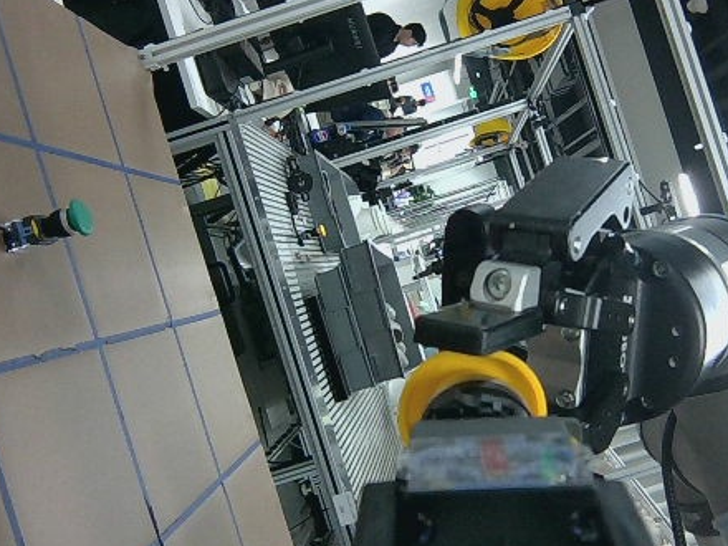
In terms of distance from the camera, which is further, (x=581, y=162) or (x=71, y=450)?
(x=71, y=450)

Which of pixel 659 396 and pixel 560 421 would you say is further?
pixel 659 396

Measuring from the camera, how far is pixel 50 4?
1070mm

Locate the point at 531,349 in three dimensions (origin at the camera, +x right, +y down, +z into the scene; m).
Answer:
(0.057, 0.026, 0.255)

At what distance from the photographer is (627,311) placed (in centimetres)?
25.1

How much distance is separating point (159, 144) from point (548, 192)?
1187mm

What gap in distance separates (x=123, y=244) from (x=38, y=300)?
25.4cm

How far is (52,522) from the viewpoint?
0.740m

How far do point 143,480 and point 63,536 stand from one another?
184 millimetres

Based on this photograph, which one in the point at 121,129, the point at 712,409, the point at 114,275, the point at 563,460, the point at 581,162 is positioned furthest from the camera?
the point at 121,129

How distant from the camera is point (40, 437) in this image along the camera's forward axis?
2.502 ft

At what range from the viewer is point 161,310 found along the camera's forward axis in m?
1.134

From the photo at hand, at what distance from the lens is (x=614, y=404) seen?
258mm

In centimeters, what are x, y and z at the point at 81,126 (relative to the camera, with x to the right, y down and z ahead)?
(-37.4, -19.6, 105.1)

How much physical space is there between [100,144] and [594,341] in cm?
97.2

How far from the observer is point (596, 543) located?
0.124m

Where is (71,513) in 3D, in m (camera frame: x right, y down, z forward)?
(-0.280, 0.232, 0.775)

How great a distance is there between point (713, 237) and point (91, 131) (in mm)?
908

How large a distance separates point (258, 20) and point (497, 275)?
1205 millimetres

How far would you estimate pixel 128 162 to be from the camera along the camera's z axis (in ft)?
3.832

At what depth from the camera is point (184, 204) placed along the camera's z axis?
54.26 inches

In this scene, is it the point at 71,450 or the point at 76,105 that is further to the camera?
the point at 76,105

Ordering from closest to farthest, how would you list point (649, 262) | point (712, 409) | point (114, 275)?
point (649, 262)
point (712, 409)
point (114, 275)
